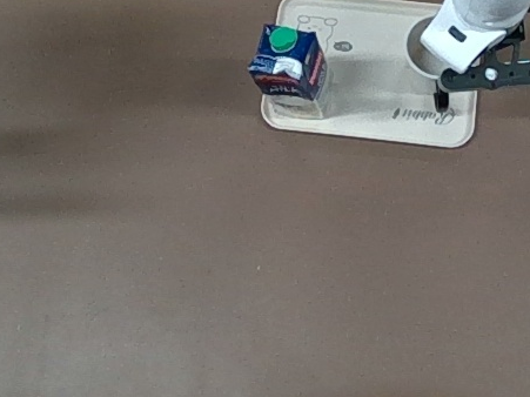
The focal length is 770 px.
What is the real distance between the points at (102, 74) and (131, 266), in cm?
28.9
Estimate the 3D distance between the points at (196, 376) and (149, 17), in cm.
52.6
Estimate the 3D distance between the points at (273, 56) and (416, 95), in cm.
27.5
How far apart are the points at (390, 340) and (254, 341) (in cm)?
17.8
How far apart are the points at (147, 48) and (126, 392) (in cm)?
48.1
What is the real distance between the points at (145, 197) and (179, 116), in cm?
12.5
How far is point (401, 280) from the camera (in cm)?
103.1
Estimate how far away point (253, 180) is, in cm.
108.7
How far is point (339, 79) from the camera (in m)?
1.129
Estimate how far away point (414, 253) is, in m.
1.047
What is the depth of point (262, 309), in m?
1.024
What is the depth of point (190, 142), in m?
1.112
